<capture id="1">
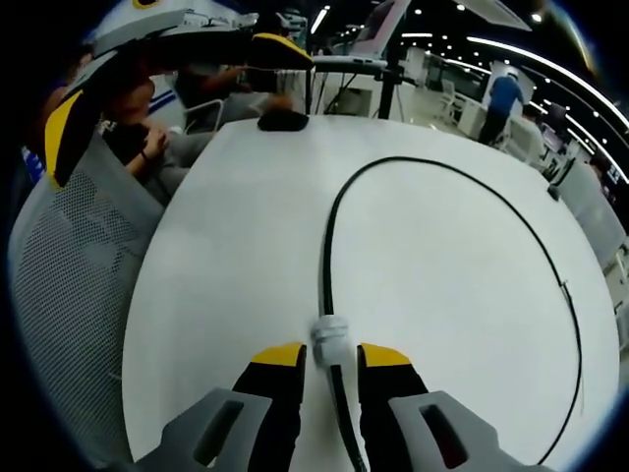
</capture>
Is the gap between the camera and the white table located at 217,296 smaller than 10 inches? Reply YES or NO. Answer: YES
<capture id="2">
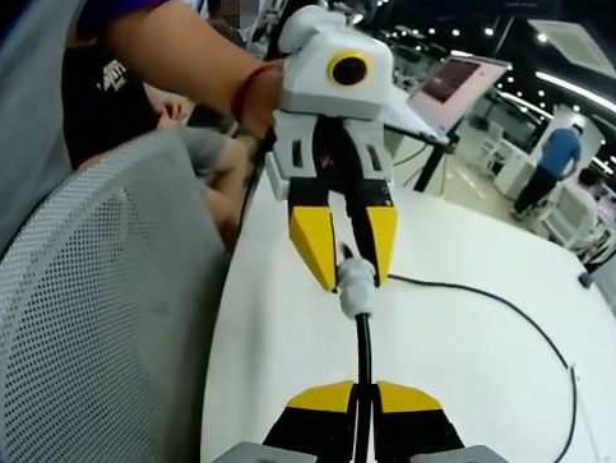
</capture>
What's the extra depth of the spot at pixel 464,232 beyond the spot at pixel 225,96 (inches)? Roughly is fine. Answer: 11 inches
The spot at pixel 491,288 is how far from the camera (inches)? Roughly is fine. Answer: 16 inches
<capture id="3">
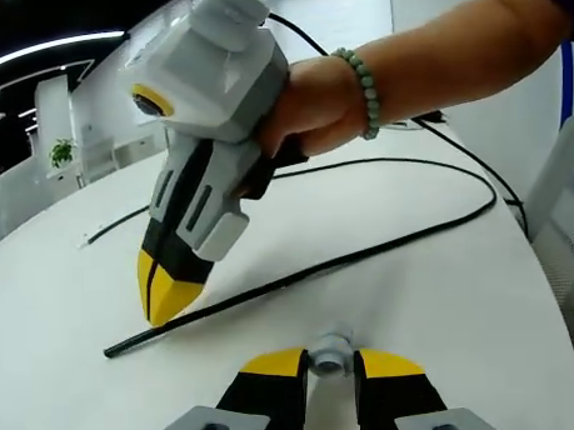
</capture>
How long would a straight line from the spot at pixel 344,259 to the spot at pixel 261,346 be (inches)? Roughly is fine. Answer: 4 inches
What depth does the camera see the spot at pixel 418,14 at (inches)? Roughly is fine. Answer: 62 inches
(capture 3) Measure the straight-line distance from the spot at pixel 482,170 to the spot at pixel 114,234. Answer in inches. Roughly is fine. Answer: 27 inches
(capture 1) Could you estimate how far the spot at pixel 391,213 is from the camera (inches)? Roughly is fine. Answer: 9 inches
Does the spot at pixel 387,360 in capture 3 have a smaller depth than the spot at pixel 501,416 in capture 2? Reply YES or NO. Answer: YES
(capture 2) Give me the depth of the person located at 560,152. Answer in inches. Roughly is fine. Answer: 79 inches
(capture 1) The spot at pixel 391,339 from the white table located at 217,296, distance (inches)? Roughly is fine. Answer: 6 inches
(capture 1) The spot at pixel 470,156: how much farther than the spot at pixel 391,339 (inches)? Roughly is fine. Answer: 9 inches
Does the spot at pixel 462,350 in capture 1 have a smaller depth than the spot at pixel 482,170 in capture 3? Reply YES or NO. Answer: YES
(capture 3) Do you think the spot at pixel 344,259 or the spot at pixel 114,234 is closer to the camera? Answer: the spot at pixel 344,259
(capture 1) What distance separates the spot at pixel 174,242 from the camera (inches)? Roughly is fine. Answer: 7 inches
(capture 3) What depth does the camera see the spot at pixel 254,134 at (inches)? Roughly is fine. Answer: 6 inches
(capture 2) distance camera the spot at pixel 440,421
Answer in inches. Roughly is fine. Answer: 2 inches
